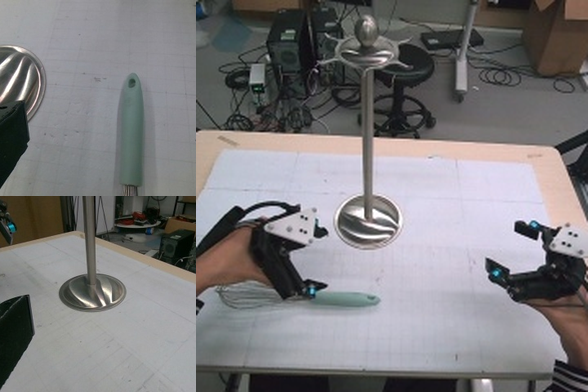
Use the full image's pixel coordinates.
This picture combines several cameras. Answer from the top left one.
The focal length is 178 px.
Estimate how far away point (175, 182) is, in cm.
18.3
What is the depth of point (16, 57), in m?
0.26
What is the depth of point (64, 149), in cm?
20.6
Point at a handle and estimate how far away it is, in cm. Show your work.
Location: (131, 131)
Endpoints: (131, 184), (133, 73)
Size in pixels = √((133 - 131)² + (184 - 73)²) = 111 px
True size ≈ 12.3 cm
Depth = focal length × true size / size in pixels = 178 × 12.3 / 111 = 19.7 cm
